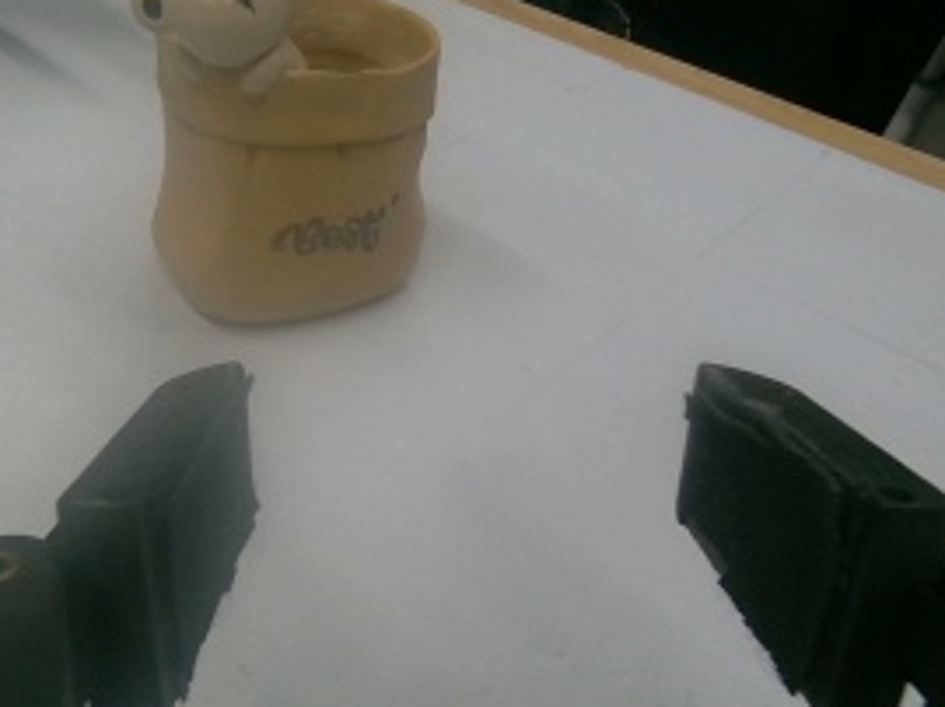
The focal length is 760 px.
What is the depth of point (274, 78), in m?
0.186
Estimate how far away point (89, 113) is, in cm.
31.9
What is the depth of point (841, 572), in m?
0.073
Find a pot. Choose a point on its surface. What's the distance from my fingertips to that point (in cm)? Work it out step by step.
Where the fingertips would meet: at (468, 439), depth ≈ 11.2 cm
Pot: at (295, 148), depth ≈ 19.9 cm
Ahead = object depth - fingertip depth = 19.9 - 11.2 = 8.7 cm
Right of the fingertips ≈ -3.8 cm
Down from the fingertips ≈ -7.1 cm
Total distance = √(ahead² + right² + down²) = √(8.7² + (-3.8)² + (-7.1)²) = 11.9 cm
